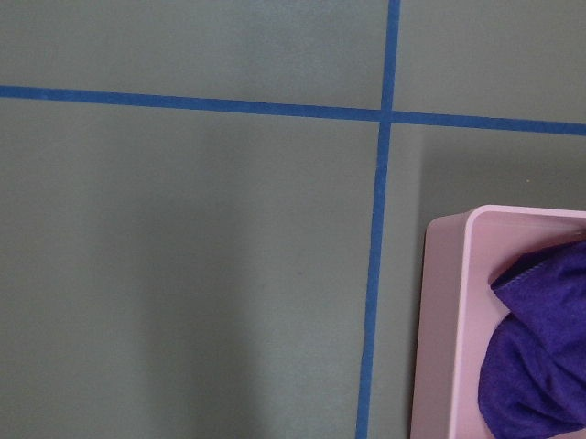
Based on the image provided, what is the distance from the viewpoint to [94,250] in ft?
1.181

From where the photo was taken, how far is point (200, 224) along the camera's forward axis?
36.0 cm

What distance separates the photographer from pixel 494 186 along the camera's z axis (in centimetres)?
36.4

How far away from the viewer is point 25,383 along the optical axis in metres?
0.362

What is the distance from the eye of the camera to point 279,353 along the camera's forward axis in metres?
0.363

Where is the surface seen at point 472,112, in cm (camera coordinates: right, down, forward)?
(15.2, -9.1, 36.2)

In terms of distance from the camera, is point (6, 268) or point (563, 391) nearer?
point (563, 391)

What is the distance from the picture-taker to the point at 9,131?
14.07 inches

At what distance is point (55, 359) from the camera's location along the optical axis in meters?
0.361

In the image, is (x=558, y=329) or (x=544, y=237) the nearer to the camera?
(x=558, y=329)

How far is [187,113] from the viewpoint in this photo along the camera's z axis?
35.9 cm

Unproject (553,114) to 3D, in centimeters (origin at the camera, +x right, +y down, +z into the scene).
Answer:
(22.3, -8.9, 36.3)

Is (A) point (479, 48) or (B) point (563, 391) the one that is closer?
(B) point (563, 391)

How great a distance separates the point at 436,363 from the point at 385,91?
22.2 cm

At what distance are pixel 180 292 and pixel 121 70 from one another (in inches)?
7.64

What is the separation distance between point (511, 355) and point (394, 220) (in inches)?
5.82

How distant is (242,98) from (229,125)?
0.084 ft

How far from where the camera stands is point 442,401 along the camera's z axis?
284 mm

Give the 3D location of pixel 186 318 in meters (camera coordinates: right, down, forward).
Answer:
(-0.092, 0.086, 0.361)

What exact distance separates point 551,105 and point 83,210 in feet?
1.344

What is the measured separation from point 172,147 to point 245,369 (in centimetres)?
19.9
